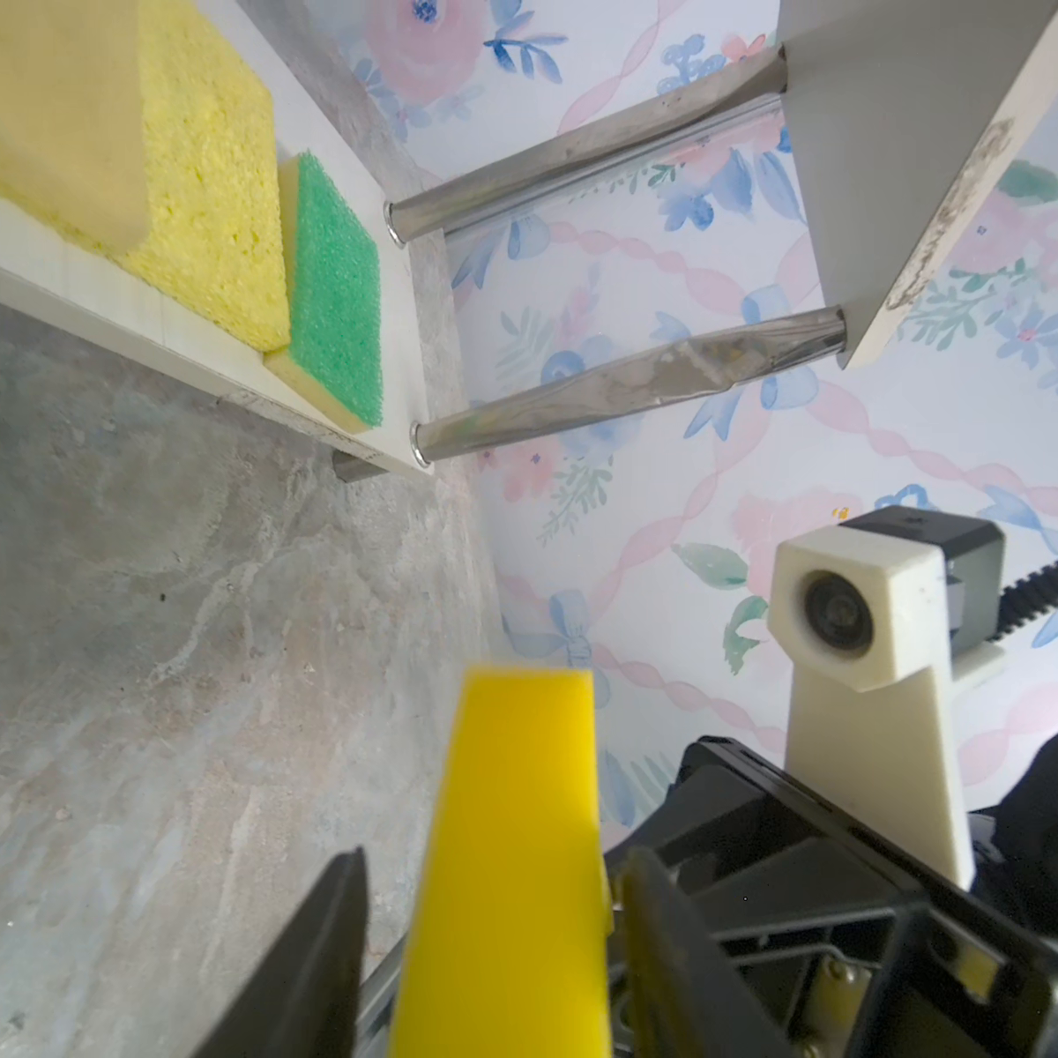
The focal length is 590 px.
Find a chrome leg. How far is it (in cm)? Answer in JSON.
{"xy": [692, 368], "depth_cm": 35.9}
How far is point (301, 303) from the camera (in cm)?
27.4
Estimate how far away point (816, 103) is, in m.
0.314
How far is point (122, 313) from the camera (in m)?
0.204
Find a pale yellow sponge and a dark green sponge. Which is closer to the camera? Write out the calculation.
Pale yellow sponge: at (210, 255), depth ≈ 22.6 cm
Dark green sponge: at (327, 365), depth ≈ 28.5 cm
Depths: 22.6 < 28.5
Closer: pale yellow sponge
